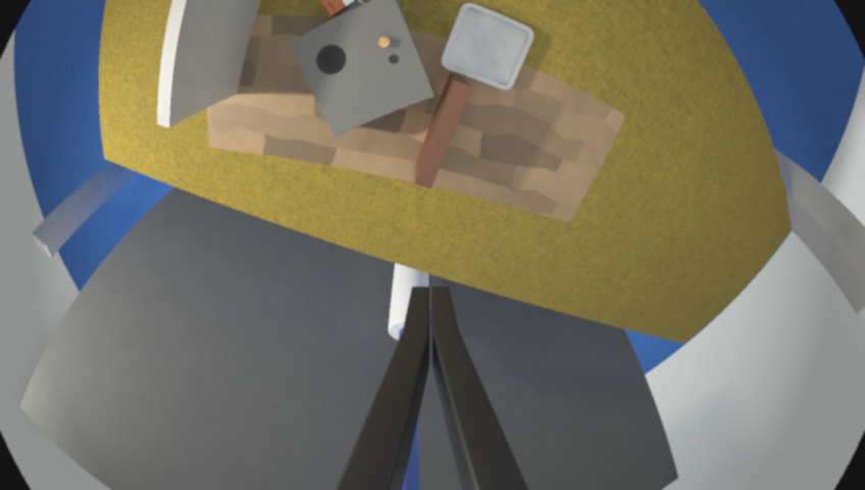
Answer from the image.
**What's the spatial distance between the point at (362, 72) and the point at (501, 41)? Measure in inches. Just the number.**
6.8

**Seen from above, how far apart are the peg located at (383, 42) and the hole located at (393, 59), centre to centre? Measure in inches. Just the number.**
0.9

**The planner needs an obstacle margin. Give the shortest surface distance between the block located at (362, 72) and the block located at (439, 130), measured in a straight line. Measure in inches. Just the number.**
0.5

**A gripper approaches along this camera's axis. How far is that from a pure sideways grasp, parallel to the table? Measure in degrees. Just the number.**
51

